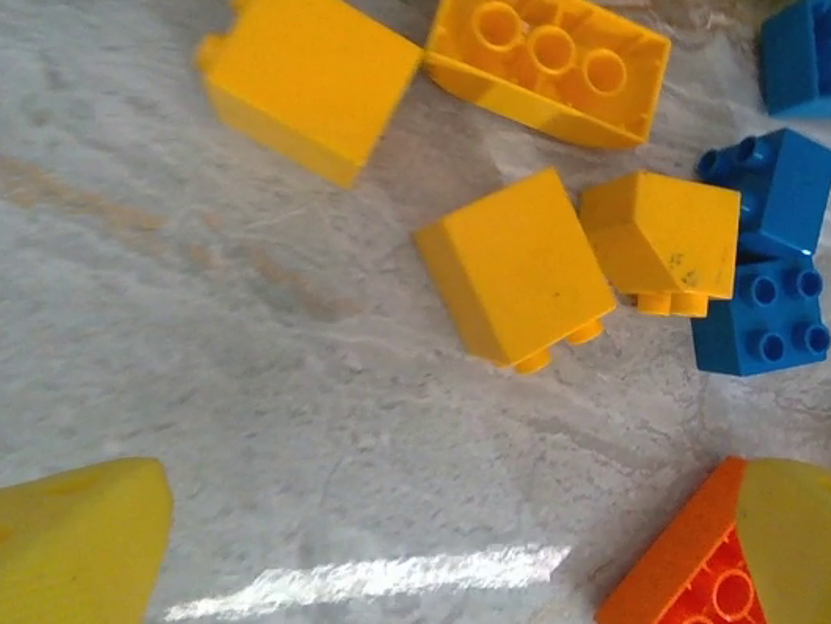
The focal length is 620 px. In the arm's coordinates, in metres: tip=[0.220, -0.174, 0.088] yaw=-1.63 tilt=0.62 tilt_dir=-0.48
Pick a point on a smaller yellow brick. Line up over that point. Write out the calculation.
Smaller yellow brick: at (665, 238)
Where the gripper would land: (375, 423)
Error right in the picture ≈ 0.068 m
Error up in the picture ≈ 0.047 m
Picture right, in the arm's axes = (cos(yaw), sin(yaw)) = (cos(-1.63), sin(-1.63)) = (-0.059, -0.998)
Picture up, in the arm's axes = (-sin(yaw), cos(yaw)) = (0.998, -0.059)
Move = error right × picture right + error up × picture up = 0.068 × (-0.059, -0.998) + 0.047 × (0.998, -0.059) = (0.043, -0.071) m
New position = tip + move = (0.220, -0.174) + (0.043, -0.071) = (0.263, -0.245) m
Length of the move = √(0.043² + (-0.071)²) = 0.083 m
Already lined up (within 0.02 m)? 0.083 ≥ 0.02, so no
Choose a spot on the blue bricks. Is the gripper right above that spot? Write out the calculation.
Blue bricks: at (767, 247)
Where the gripper would land: (375, 423)
Error right in the picture ≈ 0.105 m
Error up in the picture ≈ 0.047 m
Picture right, in the arm's axes = (cos(yaw), sin(yaw)) = (cos(-1.63), sin(-1.63)) = (-0.059, -0.998)
Picture up, in the arm's axes = (-sin(yaw), cos(yaw)) = (0.998, -0.059)
Move = error right × picture right + error up × picture up = 0.105 × (-0.059, -0.998) + 0.047 × (0.998, -0.059) = (0.041, -0.108) m
New position = tip + move = (0.220, -0.174) + (0.041, -0.108) = (0.261, -0.282) m
Length of the move = √(0.041² + (-0.108)²) = 0.116 m
Lined up (within 0.02 m)? 0.116 ≥ 0.02, so no
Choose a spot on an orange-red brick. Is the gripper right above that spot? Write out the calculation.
Orange-red brick: at (688, 582)
Where the gripper would land: (375, 423)
Error right in the picture ≈ 0.080 m
Error up in the picture ≈ -0.041 m
Picture right, in the arm's axes = (cos(yaw), sin(yaw)) = (cos(-1.63), sin(-1.63)) = (-0.059, -0.998)
Picture up, in the arm's axes = (-sin(yaw), cos(yaw)) = (0.998, -0.059)
Move = error right × picture right + error up × picture up = 0.080 × (-0.059, -0.998) + (-0.041) × (0.998, -0.059) = (-0.046, -0.077) m
New position = tip + move = (0.220, -0.174) + (-0.046, -0.077) = (0.174, -0.251) m
Length of the move = √((-0.046)² + (-0.077)²) = 0.090 m
Lined up (within 0.02 m)? 0.090 ≥ 0.02, so no
